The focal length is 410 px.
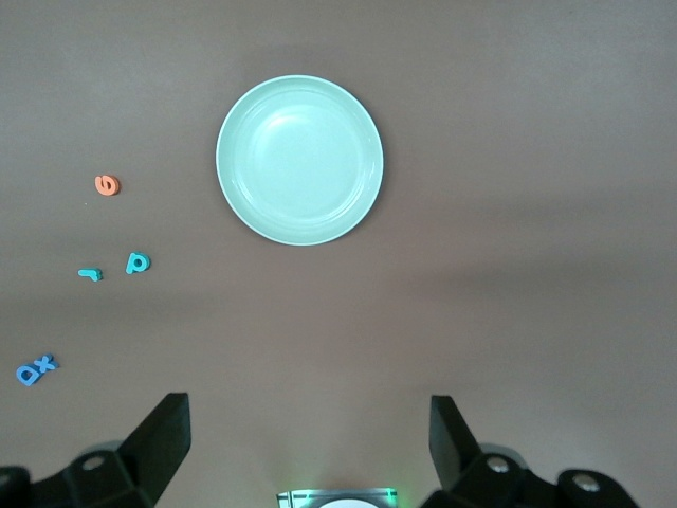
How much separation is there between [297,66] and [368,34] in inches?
3.48

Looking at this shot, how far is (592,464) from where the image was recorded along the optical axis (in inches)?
25.33

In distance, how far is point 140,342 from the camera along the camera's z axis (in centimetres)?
59.0

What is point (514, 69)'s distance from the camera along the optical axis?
47.2 centimetres

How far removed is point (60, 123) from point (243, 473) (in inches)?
22.62

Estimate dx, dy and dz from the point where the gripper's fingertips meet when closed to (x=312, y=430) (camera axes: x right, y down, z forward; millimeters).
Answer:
(-34, 211, 469)

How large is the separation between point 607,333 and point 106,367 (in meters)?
0.73

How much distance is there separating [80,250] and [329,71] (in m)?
0.40

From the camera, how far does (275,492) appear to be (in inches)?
26.54

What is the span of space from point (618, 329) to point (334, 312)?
1.311ft

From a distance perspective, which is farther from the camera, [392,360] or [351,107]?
[392,360]

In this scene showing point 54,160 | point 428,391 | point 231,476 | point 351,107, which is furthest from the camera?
point 231,476

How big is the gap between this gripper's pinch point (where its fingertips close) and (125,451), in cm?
7.1

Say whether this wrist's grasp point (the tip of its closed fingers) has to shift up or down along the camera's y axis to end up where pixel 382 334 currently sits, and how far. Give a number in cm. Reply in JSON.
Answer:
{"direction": "down", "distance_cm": 5.2}

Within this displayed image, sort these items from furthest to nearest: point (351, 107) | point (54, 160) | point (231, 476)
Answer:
point (231, 476) → point (54, 160) → point (351, 107)

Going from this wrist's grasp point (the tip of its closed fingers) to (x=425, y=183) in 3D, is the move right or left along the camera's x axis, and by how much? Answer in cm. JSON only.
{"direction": "right", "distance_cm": 11.7}

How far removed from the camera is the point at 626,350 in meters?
0.58

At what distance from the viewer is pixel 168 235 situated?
540mm

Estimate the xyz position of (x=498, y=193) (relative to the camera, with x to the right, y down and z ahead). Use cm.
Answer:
(19.9, -7.9, 51.5)

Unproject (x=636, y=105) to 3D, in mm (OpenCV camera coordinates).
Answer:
(350, -178, 481)

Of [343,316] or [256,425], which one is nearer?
[343,316]

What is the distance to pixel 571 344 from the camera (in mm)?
579

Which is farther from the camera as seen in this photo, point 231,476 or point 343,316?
point 231,476

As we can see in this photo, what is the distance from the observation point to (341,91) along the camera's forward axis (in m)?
0.46

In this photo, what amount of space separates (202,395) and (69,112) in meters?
0.42

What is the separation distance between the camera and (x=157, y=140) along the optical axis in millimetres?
503

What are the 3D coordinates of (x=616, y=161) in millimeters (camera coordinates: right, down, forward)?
(340, -117, 501)
